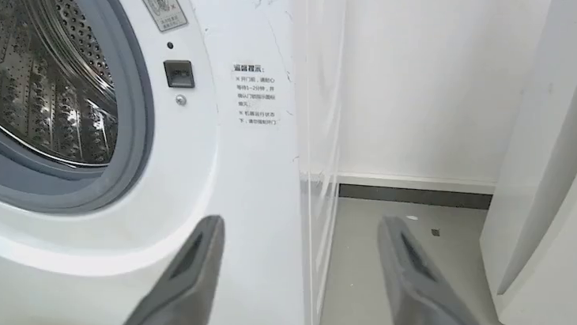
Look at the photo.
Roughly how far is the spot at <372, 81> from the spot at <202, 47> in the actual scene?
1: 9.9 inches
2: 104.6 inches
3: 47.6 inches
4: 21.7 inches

4: 21.7 inches

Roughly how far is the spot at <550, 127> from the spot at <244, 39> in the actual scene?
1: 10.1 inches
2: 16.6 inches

2: 16.6 inches

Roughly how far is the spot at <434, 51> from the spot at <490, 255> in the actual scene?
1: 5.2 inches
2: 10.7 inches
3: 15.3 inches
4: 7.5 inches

3: 15.3 inches

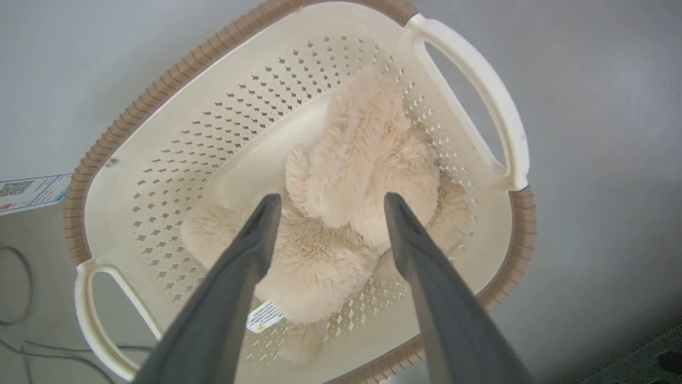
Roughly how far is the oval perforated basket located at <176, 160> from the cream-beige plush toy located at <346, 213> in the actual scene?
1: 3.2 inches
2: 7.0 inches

2: 7.0 inches

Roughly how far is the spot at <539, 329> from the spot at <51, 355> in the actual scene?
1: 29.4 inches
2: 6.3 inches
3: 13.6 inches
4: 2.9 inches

1: 29.4 inches

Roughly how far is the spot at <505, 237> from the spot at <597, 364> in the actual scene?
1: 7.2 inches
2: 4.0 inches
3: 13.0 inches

3: 13.0 inches

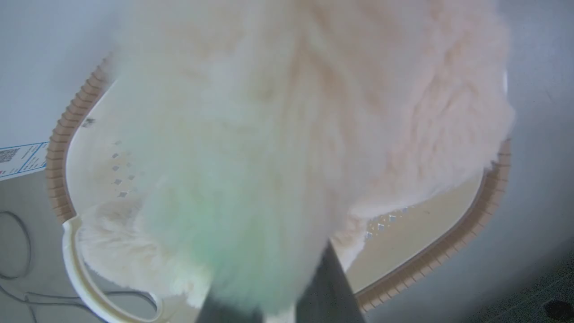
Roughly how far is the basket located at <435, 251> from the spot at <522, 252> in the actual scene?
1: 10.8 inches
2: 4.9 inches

1: 10.8 inches

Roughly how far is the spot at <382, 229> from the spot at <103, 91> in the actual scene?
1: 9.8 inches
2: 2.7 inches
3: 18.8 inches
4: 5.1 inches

1: 9.8 inches

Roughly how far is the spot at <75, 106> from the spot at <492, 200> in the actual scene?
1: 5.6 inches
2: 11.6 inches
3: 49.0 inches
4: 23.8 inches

2: 11.6 inches

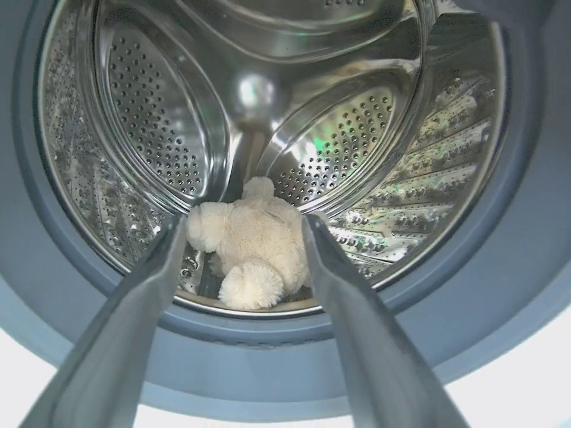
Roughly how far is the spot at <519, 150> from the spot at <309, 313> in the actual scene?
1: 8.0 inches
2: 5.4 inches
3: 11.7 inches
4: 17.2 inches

1: 8.0 inches

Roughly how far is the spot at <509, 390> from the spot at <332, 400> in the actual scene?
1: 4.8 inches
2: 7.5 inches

1: 4.8 inches

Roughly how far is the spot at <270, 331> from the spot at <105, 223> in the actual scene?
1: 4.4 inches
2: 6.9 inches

2: 6.9 inches

